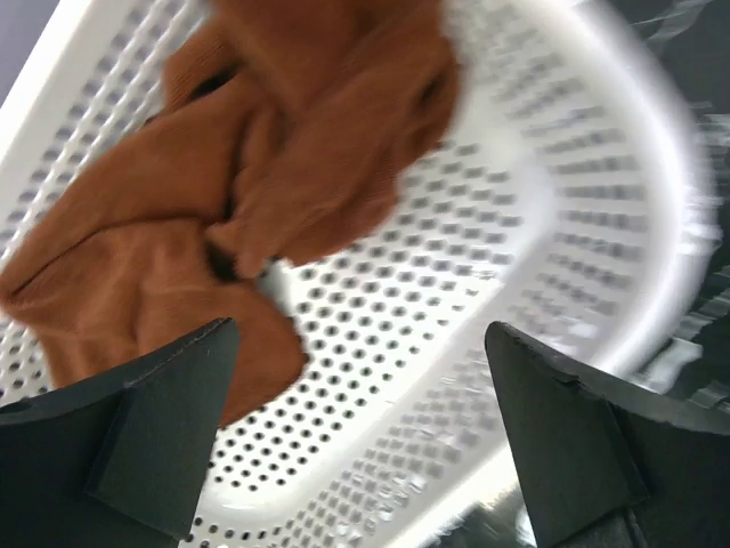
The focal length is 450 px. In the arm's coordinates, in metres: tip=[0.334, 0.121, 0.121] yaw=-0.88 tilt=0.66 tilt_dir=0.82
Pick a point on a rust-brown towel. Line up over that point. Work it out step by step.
Rust-brown towel: pixel (302, 102)
Going straight down, the gripper lands at: (381, 273)
Offset right in the image ~ -0.033 m
Offset up in the image ~ 0.084 m
Image right, in the arm's axes = (cos(yaw), sin(yaw)) = (cos(-0.88), sin(-0.88)) = (0.637, -0.771)
Image up, in the arm's axes = (-sin(yaw), cos(yaw)) = (0.771, 0.637)
Move = offset right * image right + offset up * image up = -0.033 * (0.637, -0.771) + 0.084 * (0.771, 0.637) = (0.044, 0.079) m
Goal = tip + move = (0.334, 0.121) + (0.044, 0.079) = (0.378, 0.200) m
Length of the move = sqrt(0.044**2 + 0.079**2) = 0.090 m
Lined up to begin with (within 0.02 m)? 0.090 >= 0.02, so no
